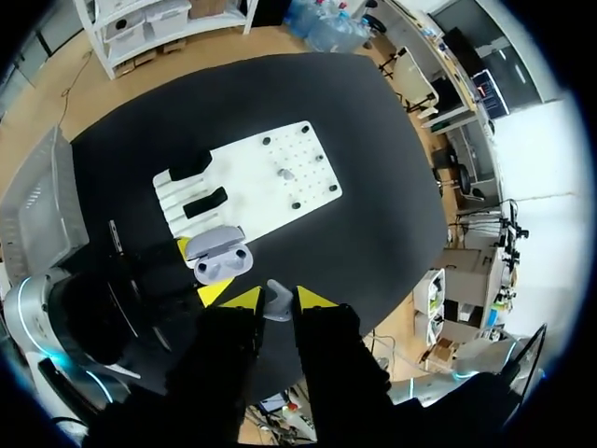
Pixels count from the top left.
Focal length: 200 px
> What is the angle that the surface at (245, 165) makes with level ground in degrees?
approx. 0°
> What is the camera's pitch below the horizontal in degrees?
approx. 69°
